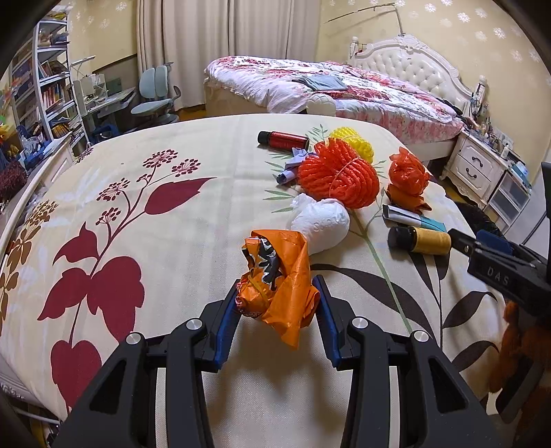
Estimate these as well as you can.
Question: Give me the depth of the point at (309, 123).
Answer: 0.362 m

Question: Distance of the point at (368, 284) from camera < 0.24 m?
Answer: Yes

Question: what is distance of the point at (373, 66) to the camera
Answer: 1.839 m

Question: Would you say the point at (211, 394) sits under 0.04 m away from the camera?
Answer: No

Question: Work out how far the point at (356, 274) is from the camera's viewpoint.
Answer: 0.155 m

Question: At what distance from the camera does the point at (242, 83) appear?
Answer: 0.863 m

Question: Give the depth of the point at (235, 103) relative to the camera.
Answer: 1.037 m

